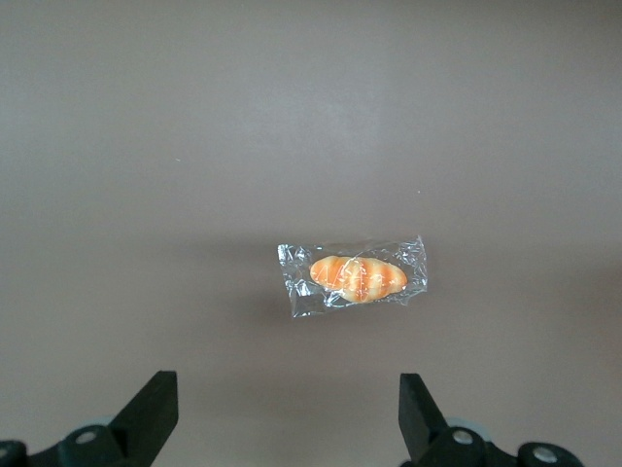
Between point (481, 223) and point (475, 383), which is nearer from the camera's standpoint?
point (481, 223)

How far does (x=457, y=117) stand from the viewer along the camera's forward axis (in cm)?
50.4

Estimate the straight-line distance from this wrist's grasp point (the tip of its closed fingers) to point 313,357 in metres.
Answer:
0.42

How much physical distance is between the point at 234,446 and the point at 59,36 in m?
0.63

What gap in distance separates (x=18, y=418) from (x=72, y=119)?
0.46m

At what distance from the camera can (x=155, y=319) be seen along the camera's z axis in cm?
55.2

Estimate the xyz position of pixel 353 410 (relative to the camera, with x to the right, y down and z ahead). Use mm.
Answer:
(61, 264, 579)

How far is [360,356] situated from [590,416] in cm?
37.5

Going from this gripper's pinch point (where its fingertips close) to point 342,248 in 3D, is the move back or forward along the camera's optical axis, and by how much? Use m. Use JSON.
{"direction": "forward", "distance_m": 0.365}

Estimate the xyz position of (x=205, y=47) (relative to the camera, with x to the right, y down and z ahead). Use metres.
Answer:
(-0.140, -0.249, 0.486)

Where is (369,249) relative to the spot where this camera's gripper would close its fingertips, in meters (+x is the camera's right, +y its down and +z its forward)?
(0.090, -0.038, 0.364)

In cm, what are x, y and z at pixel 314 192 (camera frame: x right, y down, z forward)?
(0.1, -6.4, 52.1)

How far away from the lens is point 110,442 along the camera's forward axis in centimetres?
10.0

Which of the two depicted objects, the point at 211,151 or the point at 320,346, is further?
the point at 320,346

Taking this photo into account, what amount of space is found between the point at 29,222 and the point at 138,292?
17.7 centimetres

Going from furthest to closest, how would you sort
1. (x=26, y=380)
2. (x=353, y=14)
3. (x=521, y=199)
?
(x=26, y=380), (x=521, y=199), (x=353, y=14)

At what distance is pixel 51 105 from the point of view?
498 millimetres

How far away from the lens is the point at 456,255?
537 mm

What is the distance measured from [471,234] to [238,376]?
400 millimetres

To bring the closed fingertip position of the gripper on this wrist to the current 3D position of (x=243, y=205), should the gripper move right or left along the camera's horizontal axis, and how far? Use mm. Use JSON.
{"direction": "left", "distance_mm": 85}

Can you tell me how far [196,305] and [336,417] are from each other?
0.28 metres

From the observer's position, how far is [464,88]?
498 millimetres

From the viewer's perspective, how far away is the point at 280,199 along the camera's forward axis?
0.52 metres

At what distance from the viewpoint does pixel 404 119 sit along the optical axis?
1.655ft

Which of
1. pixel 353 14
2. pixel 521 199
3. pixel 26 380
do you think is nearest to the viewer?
pixel 353 14

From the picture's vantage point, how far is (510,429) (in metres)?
0.59
